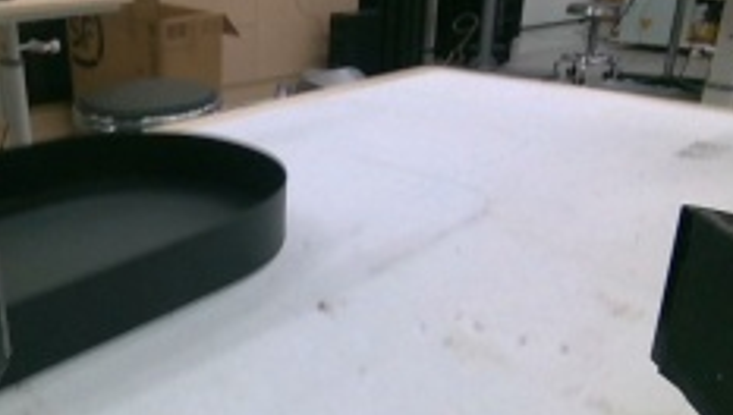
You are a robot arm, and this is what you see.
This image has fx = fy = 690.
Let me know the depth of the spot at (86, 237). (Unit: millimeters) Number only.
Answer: 315
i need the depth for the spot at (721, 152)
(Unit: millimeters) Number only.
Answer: 506
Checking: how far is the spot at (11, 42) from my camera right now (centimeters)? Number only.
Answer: 180
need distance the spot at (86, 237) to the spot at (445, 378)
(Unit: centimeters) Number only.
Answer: 18
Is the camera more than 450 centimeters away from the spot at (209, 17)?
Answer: no
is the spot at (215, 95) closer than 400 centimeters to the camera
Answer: yes
